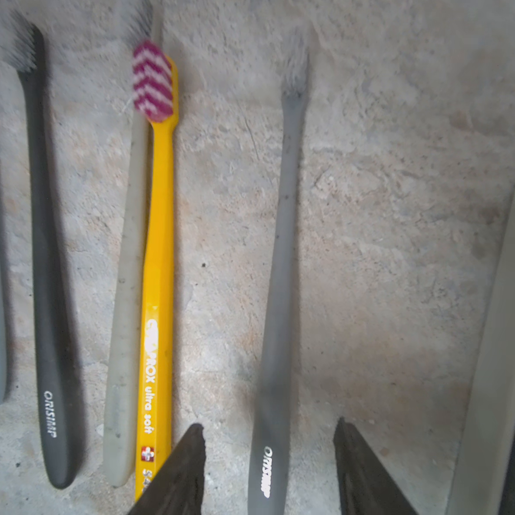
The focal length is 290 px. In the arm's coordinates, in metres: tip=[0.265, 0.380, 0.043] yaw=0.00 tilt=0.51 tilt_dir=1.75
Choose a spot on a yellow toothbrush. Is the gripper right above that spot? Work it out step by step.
Yellow toothbrush: pixel (154, 68)
Spot straight below the gripper: (277, 410)
Gap right in the picture ≈ -0.045 m
Gap up in the picture ≈ 0.120 m
Picture right, in the arm's axes = (cos(yaw), sin(yaw)) = (cos(0.00), sin(0.00)) = (1.000, 0.000)
Picture up, in the arm's axes = (-sin(yaw), cos(yaw)) = (0.000, 1.000)
Move = gap right × picture right + gap up × picture up = -0.045 × (1.000, 0.000) + 0.120 × (0.000, 1.000) = (-0.045, 0.120) m
New position = tip + move = (0.265, 0.380) + (-0.045, 0.120) = (0.220, 0.500) m
Length of the move = √((-0.045)² + 0.120²) = 0.128 m
Lined up (within 0.02 m)? 0.128 ≥ 0.02, so no
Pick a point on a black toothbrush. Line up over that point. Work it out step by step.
Black toothbrush: pixel (27, 55)
Spot straight below the gripper: (277, 410)
Gap right in the picture ≈ -0.105 m
Gap up in the picture ≈ 0.135 m
Picture right, in the arm's axes = (cos(yaw), sin(yaw)) = (cos(0.00), sin(0.00)) = (1.000, 0.000)
Picture up, in the arm's axes = (-sin(yaw), cos(yaw)) = (0.000, 1.000)
Move = gap right × picture right + gap up × picture up = -0.105 × (1.000, 0.000) + 0.135 × (0.000, 1.000) = (-0.105, 0.135) m
New position = tip + move = (0.265, 0.380) + (-0.105, 0.135) = (0.160, 0.515) m
Length of the move = √((-0.105)² + 0.135²) = 0.171 m
Lined up to begin with (within 0.02 m)? 0.171 ≥ 0.02, so no
